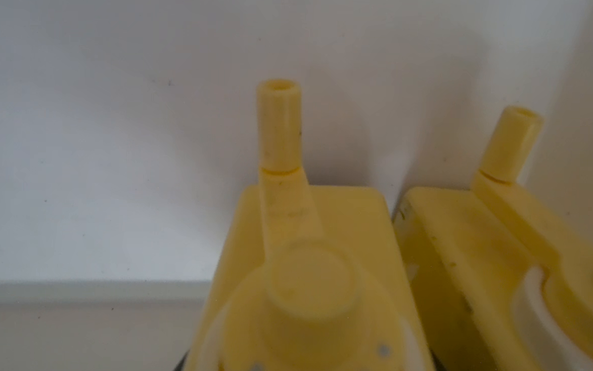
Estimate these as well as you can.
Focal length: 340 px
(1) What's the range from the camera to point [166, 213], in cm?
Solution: 13.7 cm or so.
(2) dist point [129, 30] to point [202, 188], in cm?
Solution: Close to 5.5 cm.
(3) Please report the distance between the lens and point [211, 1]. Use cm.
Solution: I'd say 9.5 cm.
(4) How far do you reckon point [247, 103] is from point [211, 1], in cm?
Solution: Looks like 3.0 cm.
